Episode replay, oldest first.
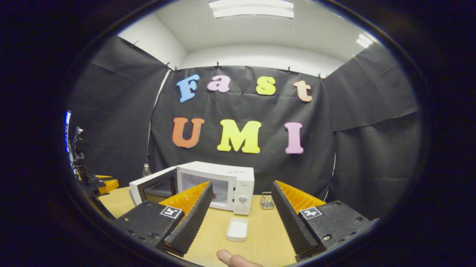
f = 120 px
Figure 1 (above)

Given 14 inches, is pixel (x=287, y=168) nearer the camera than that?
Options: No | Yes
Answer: No
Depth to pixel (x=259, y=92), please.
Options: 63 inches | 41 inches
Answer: 41 inches
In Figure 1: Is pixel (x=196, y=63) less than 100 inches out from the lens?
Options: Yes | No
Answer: Yes
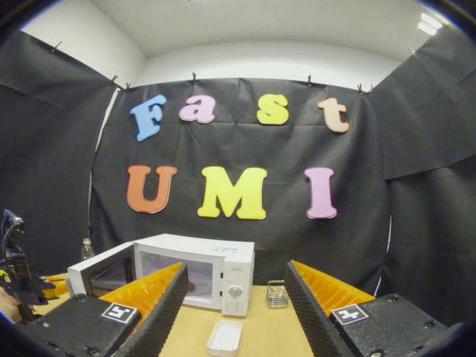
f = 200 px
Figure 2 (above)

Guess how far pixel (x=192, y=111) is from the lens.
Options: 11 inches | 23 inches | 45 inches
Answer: 45 inches
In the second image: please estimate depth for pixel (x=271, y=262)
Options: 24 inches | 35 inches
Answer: 35 inches
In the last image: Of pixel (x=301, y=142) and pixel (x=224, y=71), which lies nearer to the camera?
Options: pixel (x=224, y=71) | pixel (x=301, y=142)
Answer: pixel (x=301, y=142)
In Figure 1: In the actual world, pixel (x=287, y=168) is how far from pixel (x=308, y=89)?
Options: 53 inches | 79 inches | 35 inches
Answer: 35 inches
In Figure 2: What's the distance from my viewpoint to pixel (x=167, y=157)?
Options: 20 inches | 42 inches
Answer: 42 inches
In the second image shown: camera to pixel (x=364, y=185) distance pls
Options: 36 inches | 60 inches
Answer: 36 inches
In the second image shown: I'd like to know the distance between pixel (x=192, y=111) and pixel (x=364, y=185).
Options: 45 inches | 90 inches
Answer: 45 inches
